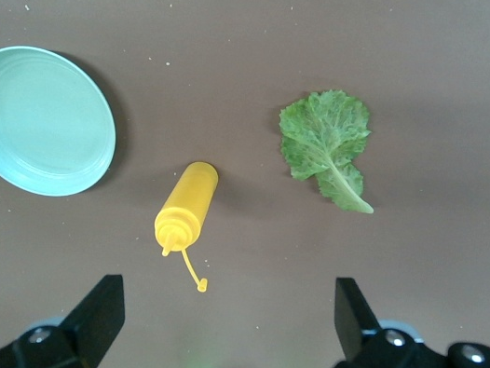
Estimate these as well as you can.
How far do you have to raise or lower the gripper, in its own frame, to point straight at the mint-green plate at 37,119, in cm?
Up by 6.9 centimetres.
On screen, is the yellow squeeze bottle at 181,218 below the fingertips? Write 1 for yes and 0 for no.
0.
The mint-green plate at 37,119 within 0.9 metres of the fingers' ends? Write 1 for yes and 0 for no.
1
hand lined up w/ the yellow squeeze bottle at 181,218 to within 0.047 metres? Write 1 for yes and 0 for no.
0
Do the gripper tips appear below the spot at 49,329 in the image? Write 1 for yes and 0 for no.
0.
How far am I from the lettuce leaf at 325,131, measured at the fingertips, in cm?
31.1 centimetres.
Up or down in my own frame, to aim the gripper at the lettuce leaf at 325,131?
Up.
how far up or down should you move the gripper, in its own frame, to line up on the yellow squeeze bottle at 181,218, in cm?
Down by 2.6 centimetres.
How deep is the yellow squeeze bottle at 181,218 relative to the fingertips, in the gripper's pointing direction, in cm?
19.3 centimetres.
